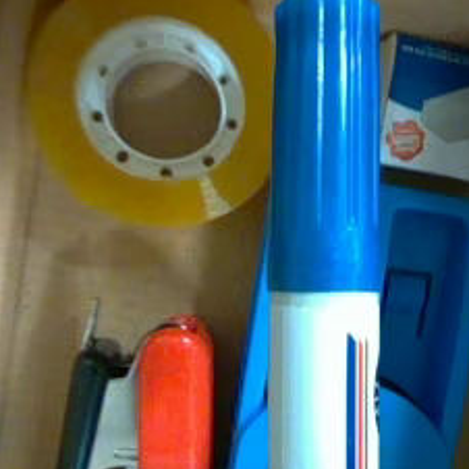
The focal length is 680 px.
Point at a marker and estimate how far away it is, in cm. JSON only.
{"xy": [326, 17], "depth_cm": 8.2}
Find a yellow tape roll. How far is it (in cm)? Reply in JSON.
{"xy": [144, 17], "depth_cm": 14.5}
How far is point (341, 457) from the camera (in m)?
0.08
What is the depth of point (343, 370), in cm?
8.2
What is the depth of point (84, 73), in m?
0.14
